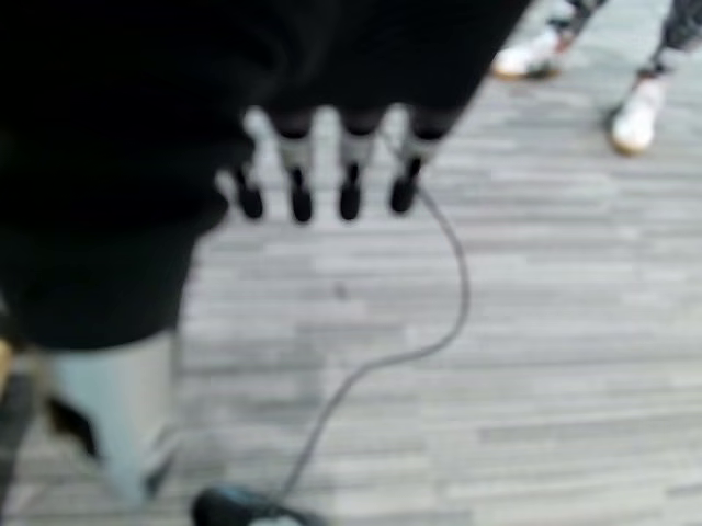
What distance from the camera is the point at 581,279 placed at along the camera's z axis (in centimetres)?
72.8

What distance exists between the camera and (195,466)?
527 millimetres

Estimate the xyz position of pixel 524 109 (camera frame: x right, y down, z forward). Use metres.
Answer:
(0.538, -0.483, 0.981)

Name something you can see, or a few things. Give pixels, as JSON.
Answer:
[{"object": "floor", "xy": [527, 330]}]

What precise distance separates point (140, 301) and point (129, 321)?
1.4 cm

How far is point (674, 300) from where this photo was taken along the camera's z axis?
710 millimetres

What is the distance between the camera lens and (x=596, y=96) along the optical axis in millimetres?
1027

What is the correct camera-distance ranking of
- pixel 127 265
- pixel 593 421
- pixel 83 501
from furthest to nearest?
pixel 593 421, pixel 83 501, pixel 127 265

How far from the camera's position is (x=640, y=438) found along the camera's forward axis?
0.571m

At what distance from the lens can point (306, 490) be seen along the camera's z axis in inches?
20.41

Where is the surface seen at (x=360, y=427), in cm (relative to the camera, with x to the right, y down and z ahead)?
(4.2, 24.0, 56.4)

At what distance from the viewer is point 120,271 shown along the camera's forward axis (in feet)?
0.478

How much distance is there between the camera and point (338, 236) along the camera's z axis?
2.447 feet

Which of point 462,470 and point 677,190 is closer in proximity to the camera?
point 462,470

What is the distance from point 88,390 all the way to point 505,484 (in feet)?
1.901

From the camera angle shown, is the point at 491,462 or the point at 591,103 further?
the point at 591,103

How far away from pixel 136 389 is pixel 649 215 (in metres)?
1.088

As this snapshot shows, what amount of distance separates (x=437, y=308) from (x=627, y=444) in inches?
14.57
